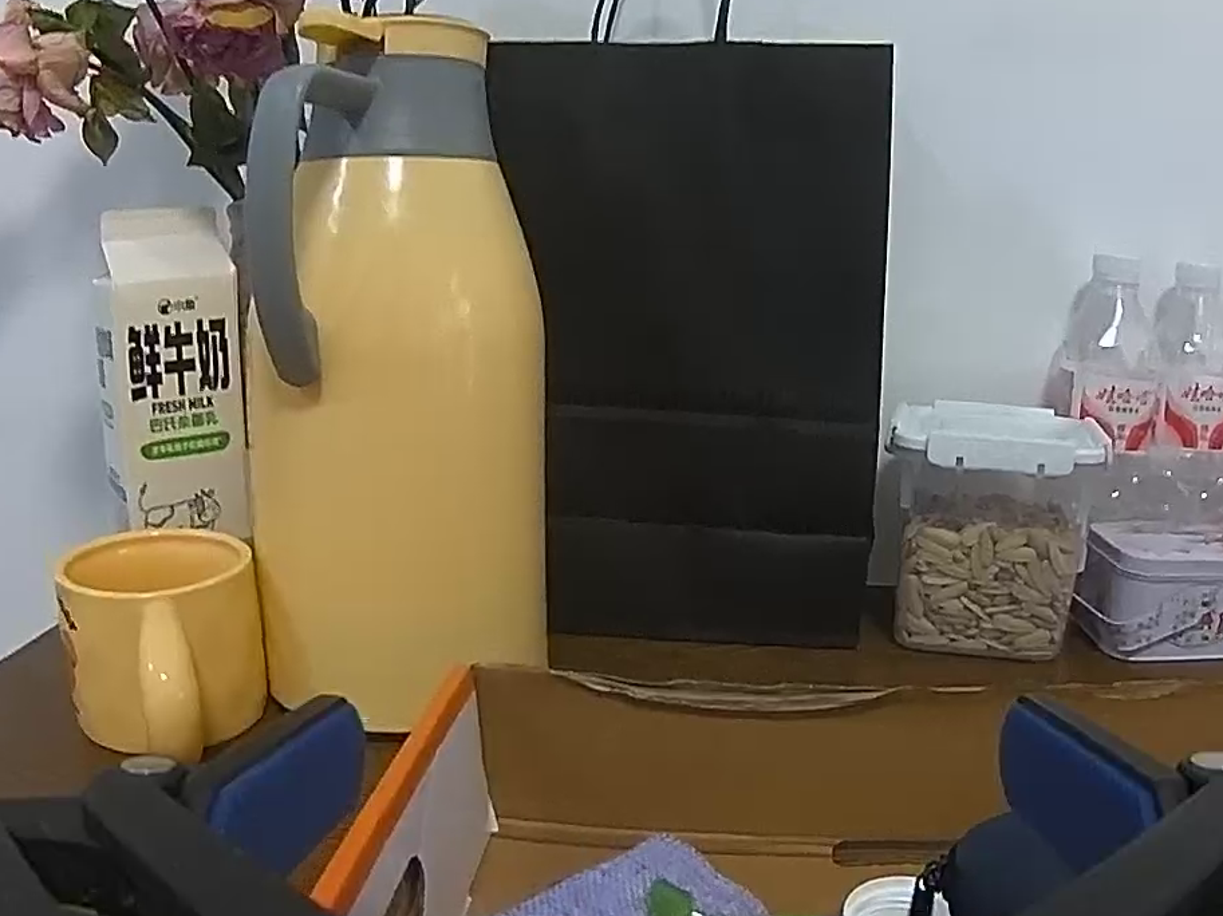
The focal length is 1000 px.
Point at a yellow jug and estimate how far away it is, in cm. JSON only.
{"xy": [398, 394], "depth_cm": 39.5}
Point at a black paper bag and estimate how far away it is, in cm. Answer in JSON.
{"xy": [706, 354], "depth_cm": 52.8}
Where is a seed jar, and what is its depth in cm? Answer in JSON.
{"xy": [987, 541], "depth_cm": 51.4}
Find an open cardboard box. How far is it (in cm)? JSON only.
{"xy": [693, 702], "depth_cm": 33.3}
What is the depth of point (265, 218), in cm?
34.1
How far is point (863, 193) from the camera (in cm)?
49.8
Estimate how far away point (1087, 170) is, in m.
0.597
